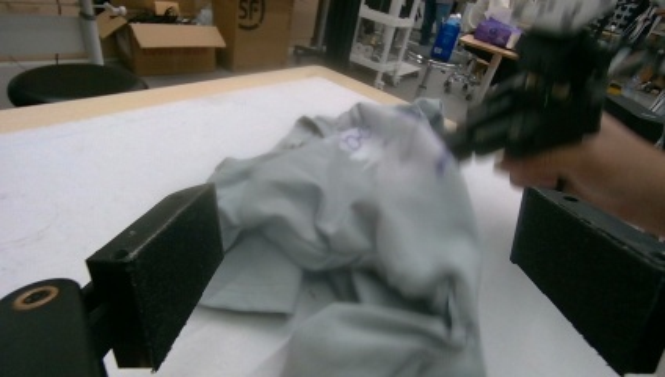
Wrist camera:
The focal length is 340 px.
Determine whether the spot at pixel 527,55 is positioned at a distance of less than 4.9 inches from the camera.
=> no
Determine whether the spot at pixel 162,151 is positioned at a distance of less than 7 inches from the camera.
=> no
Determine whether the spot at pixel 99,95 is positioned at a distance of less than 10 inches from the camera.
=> no
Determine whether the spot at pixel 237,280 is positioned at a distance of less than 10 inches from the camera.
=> yes
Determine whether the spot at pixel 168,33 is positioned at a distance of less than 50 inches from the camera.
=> no
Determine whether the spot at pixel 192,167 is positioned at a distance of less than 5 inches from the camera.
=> no
